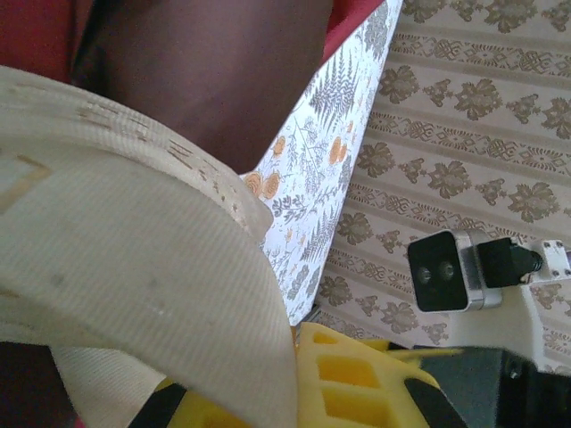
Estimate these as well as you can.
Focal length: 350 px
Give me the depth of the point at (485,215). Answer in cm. Approx. 59.8 centimeters
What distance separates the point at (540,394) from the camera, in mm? Approx. 132 millimeters
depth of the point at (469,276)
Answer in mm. Approx. 170 millimeters
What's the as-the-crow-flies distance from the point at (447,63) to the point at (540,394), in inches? Approx. 23.5 inches
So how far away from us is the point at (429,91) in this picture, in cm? Approx. 61.2 centimeters
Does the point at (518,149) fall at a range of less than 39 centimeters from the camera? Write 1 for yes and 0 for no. 0
